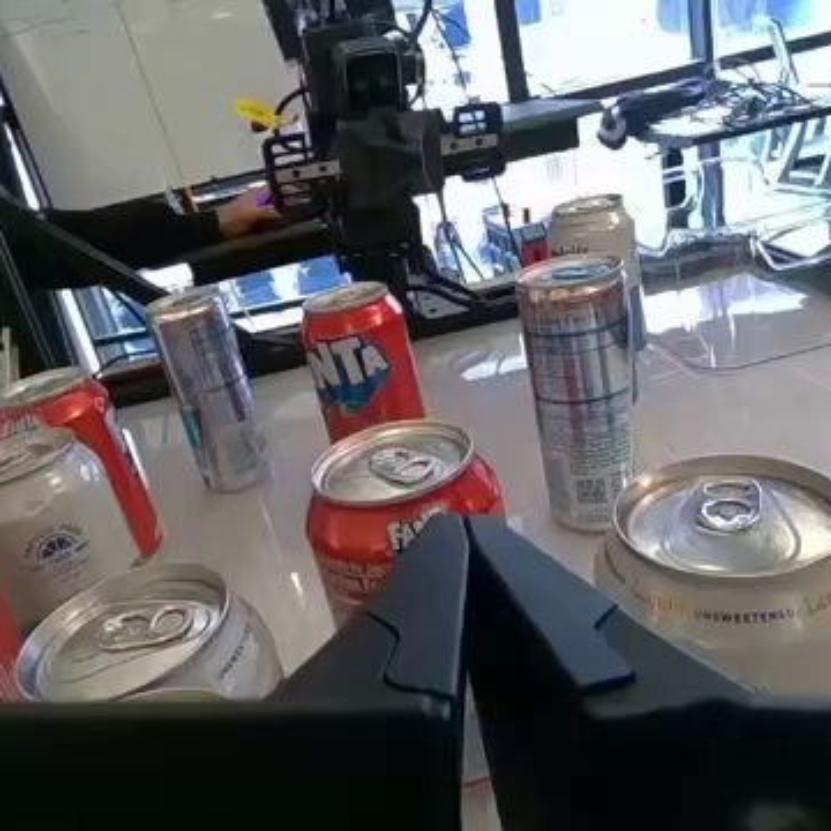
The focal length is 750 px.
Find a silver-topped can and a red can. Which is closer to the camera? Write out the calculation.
Silver-topped can: at (737, 564), depth ≈ 16.3 cm
Red can: at (356, 342), depth ≈ 44.4 cm
Compare the depths: 16.3 < 44.4
Closer to the camera: silver-topped can
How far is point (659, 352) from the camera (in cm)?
56.9
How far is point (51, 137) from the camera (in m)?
2.47
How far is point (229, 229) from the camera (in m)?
0.77
